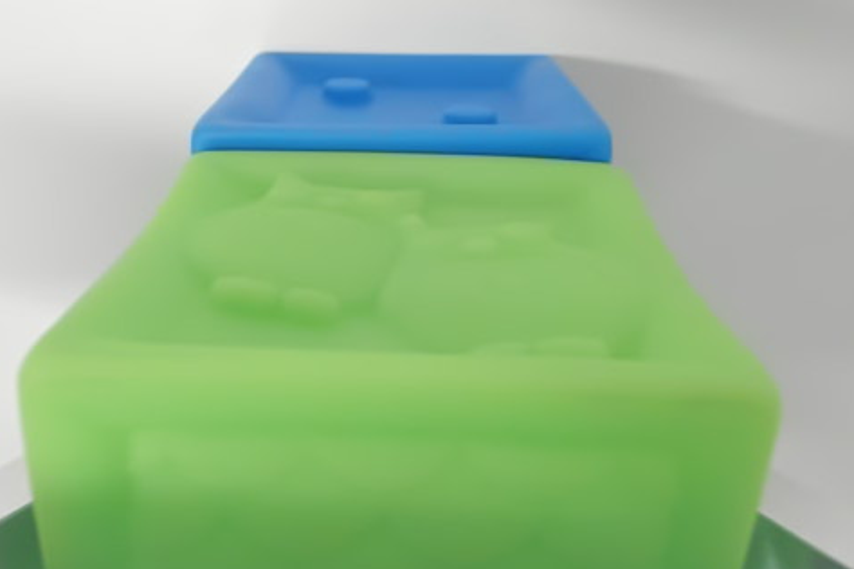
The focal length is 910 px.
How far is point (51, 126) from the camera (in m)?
0.17
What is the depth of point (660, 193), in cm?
17.1
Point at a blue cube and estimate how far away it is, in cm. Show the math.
Location: (337, 103)
Endpoints: (217, 101), (594, 109)
Size in pixels = √((594 - 217)² + (109 - 101)²) = 377 px
Real size ≈ 5.1 cm
Depth = focal length · real size / size in pixels = 910 · 5.1 / 377 = 12.3 cm
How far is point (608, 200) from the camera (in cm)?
10.0
